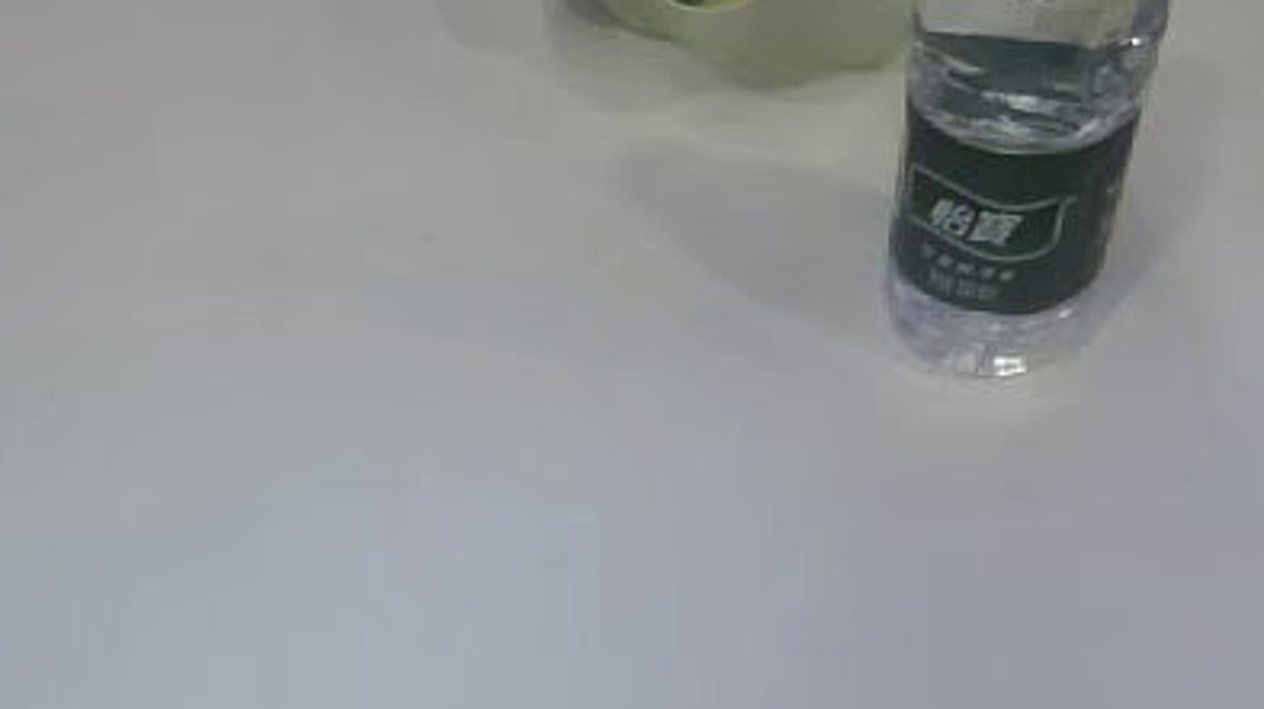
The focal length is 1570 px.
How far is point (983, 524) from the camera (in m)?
0.421
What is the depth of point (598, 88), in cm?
55.3
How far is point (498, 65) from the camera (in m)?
0.565
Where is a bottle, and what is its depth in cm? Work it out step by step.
Position in the image: (1041, 17)
Opposite edges: (910, 69), (1137, 126)
Size in the image = √((1137 − 910)² + (126 − 69)²) = 234 px
Real size ≈ 5.8 cm
Distance from the camera = focal length × real size ÷ size in the image = 1570 × 5.8 ÷ 234 = 38.9 cm
